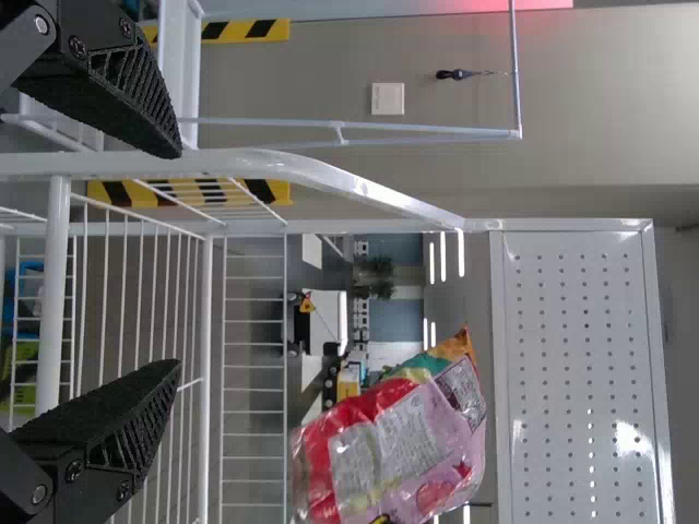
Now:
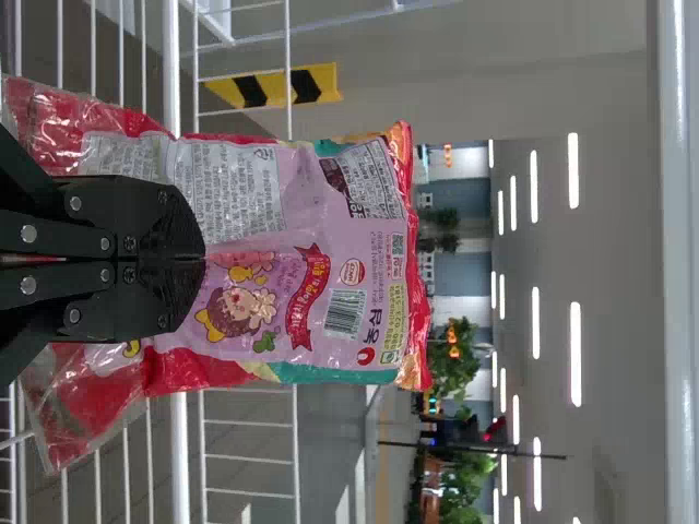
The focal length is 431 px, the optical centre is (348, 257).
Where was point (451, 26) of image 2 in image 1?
[387, 152]
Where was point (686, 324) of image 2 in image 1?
[508, 483]
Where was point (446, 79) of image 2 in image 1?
hidden
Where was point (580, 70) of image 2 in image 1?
[487, 192]
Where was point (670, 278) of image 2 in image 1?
[500, 457]
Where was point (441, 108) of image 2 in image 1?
[378, 208]
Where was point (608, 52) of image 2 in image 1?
[507, 184]
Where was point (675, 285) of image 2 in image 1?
[502, 461]
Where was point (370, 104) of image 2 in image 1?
[317, 203]
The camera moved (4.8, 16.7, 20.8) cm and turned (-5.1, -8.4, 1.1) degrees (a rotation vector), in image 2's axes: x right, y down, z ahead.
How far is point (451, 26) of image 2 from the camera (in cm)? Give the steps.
In image 1: (387, 152)
Lens distortion: small
Without the rotation = (387, 152) rotated by (5.1, 8.4, -1.1) degrees = (451, 106)
Parallax in y = 106 − 26 = 80 px
Pixels from centre = 106 − 257 = -151 px
Depth = (focal length × move down − pixels from centre × move ahead) ÷ parallax = (431 × 16.7 − (-151) × 20.8) ÷ 80 = (7197.7 − (-3140.8)) ÷ 80 = 10338.5 ÷ 80 = 129.2 cm
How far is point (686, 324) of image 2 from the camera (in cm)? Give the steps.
In image 1: (508, 483)
Lens distortion: small
Without the rotation = (508, 483) rotated by (5.1, 8.4, -1.1) degrees = (580, 446)
Parallax in y = 446 − 324 = 122 px
Pixels from centre = 446 − 257 = 189 px
Depth = (focal length × move down − pixels from centre × move ahead) ÷ parallax = (431 × 16.7 − 189 × 20.8) ÷ 122 = (7197.7 − 3931.2) ÷ 122 = 3266.5 ÷ 122 = 26.8 cm
